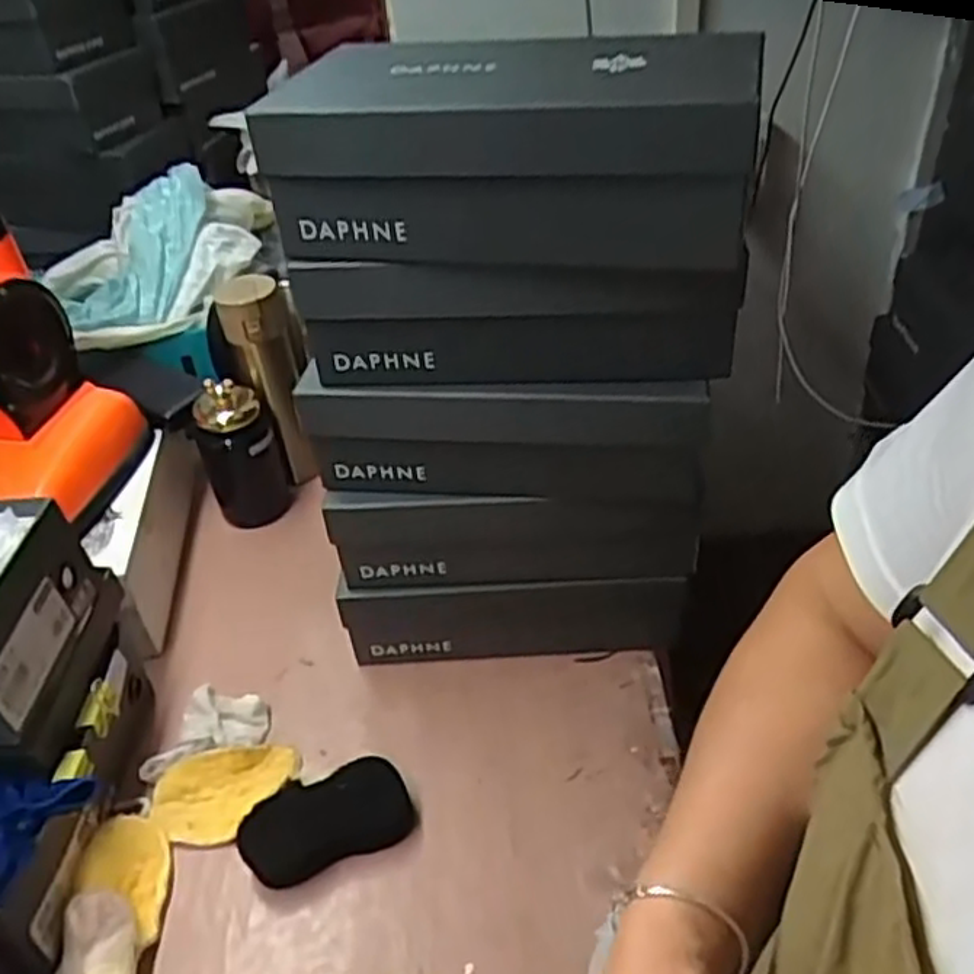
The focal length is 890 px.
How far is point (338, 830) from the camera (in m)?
0.681
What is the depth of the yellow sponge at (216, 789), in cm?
72.2
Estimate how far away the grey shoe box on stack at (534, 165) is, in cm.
58.3
